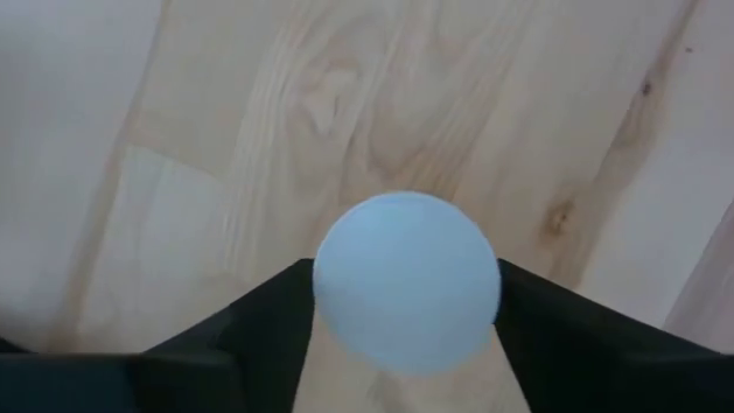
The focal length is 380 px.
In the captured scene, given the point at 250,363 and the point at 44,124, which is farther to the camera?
the point at 44,124

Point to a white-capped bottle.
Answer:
(406, 281)

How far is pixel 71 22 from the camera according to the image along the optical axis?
0.163m

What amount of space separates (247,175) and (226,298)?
0.185 ft

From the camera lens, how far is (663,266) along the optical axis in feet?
0.477

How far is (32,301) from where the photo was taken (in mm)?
182

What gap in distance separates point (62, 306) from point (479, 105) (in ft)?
0.697

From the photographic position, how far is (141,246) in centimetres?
17.1

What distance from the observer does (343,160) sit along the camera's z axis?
156 millimetres

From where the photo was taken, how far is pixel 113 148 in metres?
0.168

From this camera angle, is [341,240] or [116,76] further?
[116,76]

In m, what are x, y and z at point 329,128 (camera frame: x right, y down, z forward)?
(-0.015, -0.032, 0.155)

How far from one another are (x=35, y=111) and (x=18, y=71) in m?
0.018

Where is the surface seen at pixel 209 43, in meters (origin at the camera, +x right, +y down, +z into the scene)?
(-0.066, -0.068, 0.157)

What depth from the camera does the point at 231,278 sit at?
16.8 centimetres

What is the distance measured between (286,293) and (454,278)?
4.0 centimetres

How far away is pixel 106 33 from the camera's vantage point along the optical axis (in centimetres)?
16.2

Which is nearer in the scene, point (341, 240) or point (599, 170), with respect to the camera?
point (341, 240)
